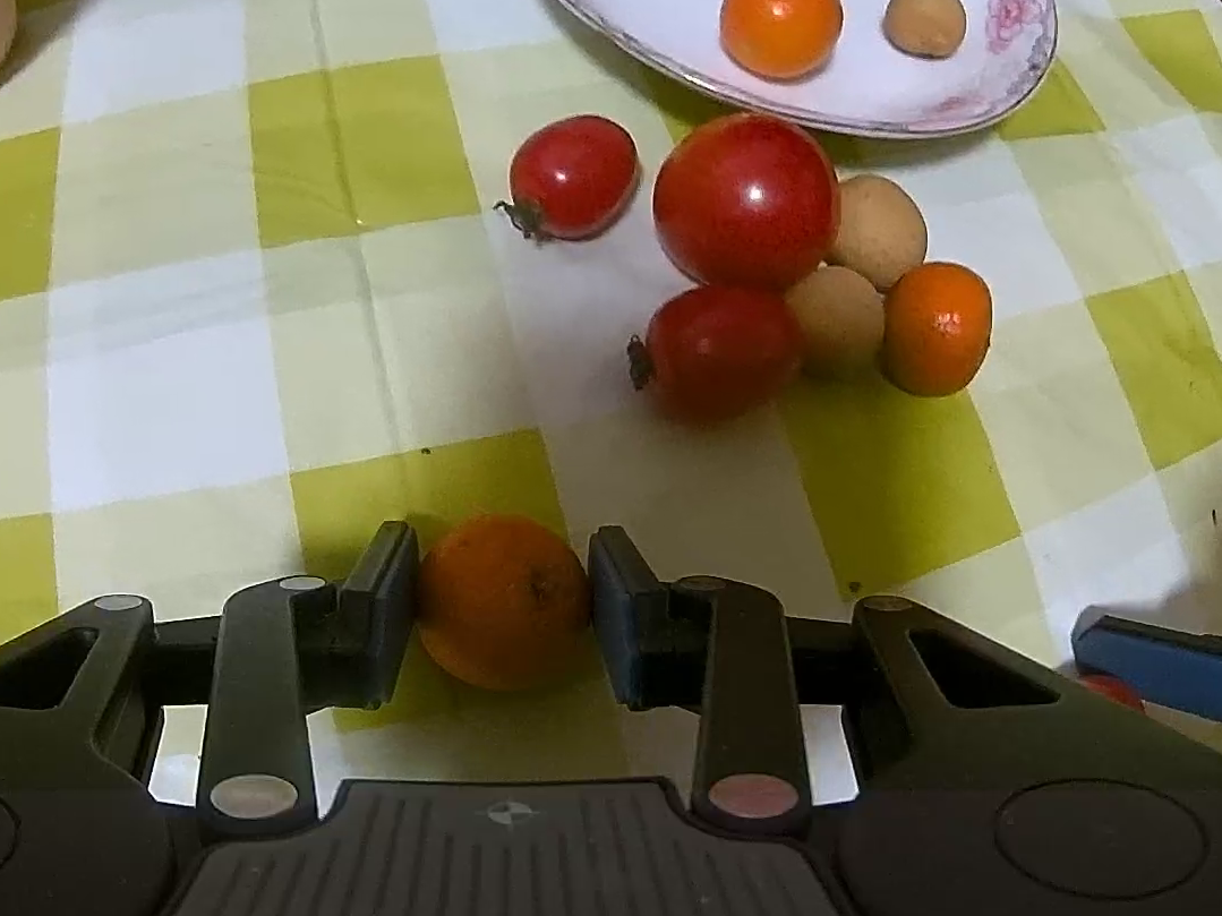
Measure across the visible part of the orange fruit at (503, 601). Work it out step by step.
Physical size ~ 3.0 cm
Endpoints: (503, 513), (503, 691)
Size in the image = 691 - 513 = 178 px
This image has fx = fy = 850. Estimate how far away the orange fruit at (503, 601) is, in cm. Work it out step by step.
Distance from the camera = focal length * physical size / size in the image = 850 * 3.0 / 178 = 14.3 cm
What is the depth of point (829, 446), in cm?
18.3
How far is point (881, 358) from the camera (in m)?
0.184
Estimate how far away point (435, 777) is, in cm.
14.7
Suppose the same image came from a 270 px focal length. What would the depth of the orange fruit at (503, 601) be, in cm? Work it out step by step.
Distance from the camera = focal length * physical size / size in the image = 270 * 3.0 / 178 = 4.6 cm
